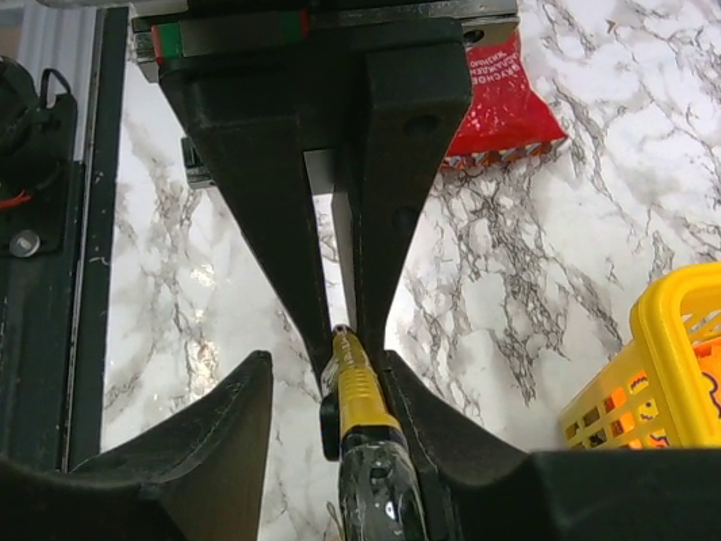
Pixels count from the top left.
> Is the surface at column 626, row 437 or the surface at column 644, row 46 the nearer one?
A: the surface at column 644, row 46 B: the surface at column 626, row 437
B: the surface at column 626, row 437
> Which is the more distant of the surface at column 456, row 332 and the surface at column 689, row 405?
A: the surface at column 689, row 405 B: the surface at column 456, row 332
B: the surface at column 456, row 332
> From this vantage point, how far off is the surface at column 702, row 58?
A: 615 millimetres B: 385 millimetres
A: 615 millimetres
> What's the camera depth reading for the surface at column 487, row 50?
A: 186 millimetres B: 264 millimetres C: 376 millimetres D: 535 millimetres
D: 535 millimetres
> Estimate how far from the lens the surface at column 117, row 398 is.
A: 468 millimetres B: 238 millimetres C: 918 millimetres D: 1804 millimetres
A: 468 millimetres
